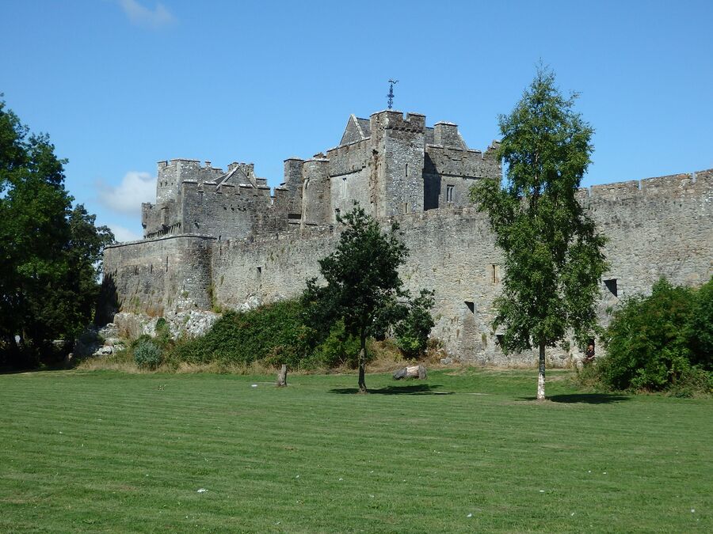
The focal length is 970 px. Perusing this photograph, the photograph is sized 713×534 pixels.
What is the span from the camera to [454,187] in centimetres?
4934

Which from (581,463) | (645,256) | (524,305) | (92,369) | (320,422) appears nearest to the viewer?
(581,463)

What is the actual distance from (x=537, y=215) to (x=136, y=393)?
11.9m

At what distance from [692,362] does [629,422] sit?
6085 millimetres

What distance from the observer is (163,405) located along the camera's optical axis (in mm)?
22250

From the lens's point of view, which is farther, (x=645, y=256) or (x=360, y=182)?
(x=360, y=182)

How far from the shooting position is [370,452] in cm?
1434

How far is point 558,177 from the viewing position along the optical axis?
78.7 ft

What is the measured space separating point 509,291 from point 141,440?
39.3 ft

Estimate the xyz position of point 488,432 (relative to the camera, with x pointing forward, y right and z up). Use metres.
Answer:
(16.73, 2.27, -2.85)

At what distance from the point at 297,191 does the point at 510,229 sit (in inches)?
1180

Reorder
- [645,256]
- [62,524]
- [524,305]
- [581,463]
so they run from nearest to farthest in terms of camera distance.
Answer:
[62,524], [581,463], [524,305], [645,256]

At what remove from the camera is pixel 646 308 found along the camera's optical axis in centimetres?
2484

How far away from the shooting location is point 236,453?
46.0 feet

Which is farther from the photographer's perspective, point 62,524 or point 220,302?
point 220,302

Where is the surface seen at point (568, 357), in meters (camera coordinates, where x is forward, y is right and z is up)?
(30.86, 6.72, -2.89)

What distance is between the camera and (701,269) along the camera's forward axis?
27000 millimetres

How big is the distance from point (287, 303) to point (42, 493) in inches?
1264

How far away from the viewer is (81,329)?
50.0m

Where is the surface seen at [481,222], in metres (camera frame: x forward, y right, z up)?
(34.78, 4.46, 1.59)

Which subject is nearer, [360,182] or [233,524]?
[233,524]

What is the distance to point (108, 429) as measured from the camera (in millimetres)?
16578

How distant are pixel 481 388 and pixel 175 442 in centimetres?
1510
